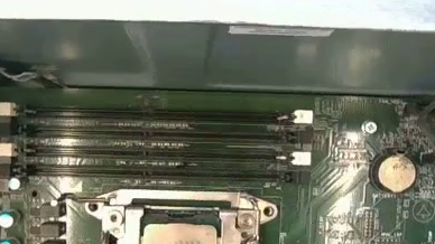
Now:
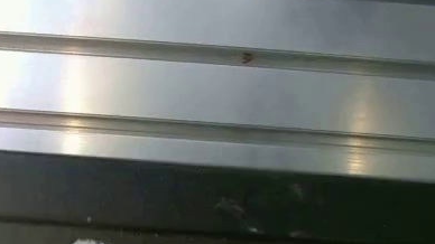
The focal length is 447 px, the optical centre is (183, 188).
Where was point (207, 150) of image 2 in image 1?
hidden
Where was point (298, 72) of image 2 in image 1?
out of view
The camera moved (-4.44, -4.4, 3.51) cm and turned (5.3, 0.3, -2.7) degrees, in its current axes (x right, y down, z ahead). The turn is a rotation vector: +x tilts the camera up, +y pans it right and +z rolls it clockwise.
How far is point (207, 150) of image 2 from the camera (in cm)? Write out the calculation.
Match in image 1: hidden, so can't triangulate
Depth ≈ 23.2 cm
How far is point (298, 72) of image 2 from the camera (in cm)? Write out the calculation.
Match in image 1: out of view, so can't triangulate
Depth ≈ 23.4 cm
